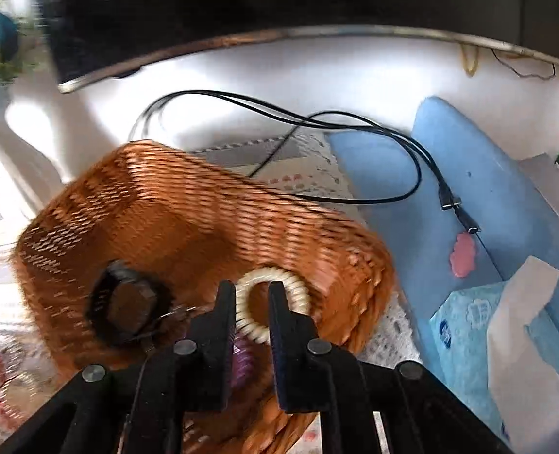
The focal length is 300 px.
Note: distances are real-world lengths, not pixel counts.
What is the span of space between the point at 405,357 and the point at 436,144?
0.232 metres

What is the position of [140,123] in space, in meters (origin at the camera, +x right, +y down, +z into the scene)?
(-0.170, -0.128, 0.326)

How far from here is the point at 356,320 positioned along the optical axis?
0.148m

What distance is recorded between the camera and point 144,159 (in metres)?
0.282

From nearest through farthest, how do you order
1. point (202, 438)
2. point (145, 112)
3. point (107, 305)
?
point (202, 438) < point (107, 305) < point (145, 112)

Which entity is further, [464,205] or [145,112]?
[145,112]

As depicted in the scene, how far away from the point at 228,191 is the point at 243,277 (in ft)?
0.228

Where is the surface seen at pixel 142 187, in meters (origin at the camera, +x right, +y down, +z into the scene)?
(-0.148, -0.042, 0.300)

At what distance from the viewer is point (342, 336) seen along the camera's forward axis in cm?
14.5

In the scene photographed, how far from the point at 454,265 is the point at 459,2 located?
237 mm

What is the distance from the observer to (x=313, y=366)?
0.075 meters

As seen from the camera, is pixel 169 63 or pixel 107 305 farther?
pixel 169 63

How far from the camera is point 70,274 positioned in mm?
235

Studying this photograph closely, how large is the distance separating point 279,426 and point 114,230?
9.77 inches

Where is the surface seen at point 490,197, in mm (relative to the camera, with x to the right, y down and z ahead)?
(196, -24, 226)

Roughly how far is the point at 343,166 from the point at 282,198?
14.8 cm

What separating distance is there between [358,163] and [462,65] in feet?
0.755

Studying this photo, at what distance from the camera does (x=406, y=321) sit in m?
0.206

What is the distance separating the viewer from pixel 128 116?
1.038 ft

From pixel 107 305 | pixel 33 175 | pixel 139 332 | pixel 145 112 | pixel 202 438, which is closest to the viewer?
pixel 202 438

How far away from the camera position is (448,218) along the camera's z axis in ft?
0.886

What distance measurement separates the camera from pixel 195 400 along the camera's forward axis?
2.58 inches
